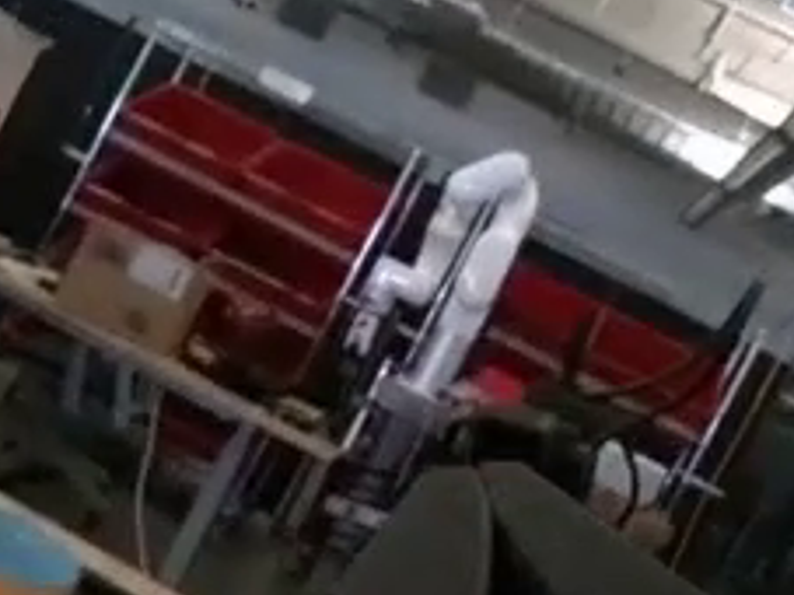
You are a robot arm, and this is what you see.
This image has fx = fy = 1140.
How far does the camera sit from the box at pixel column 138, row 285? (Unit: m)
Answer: 3.101 m.
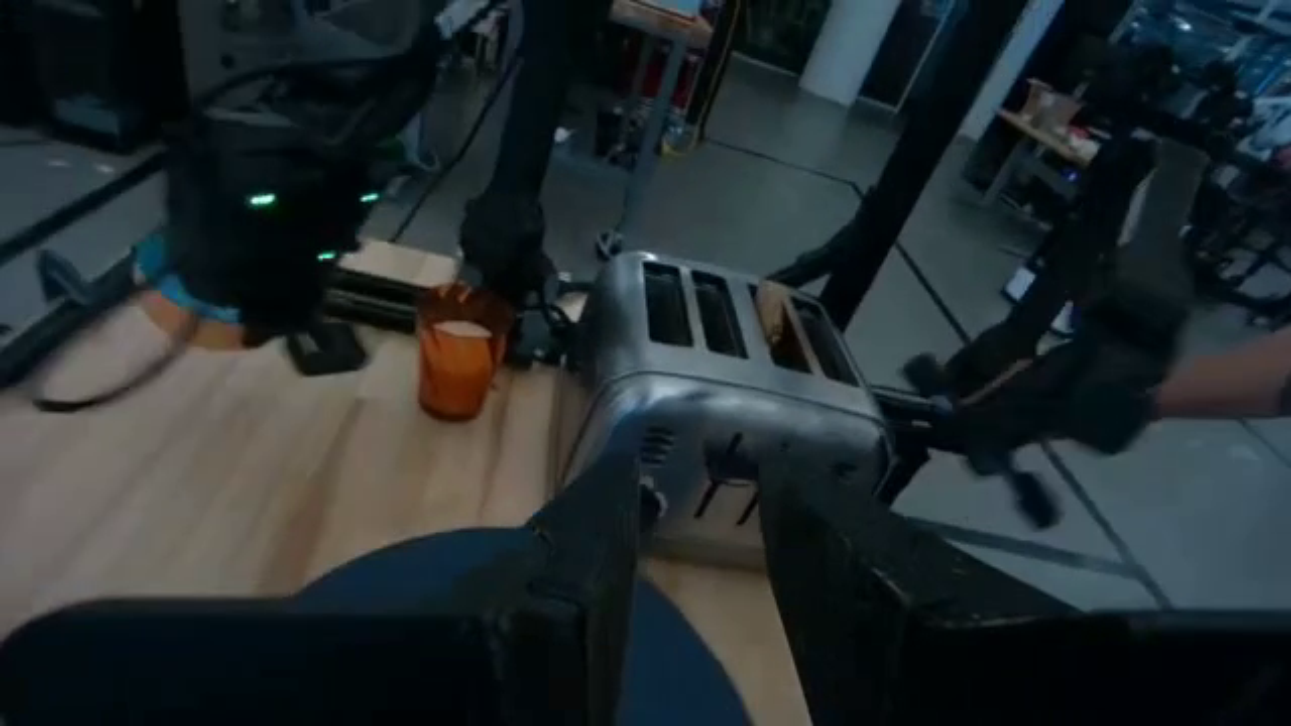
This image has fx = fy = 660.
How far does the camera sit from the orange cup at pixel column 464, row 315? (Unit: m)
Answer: 0.665 m.
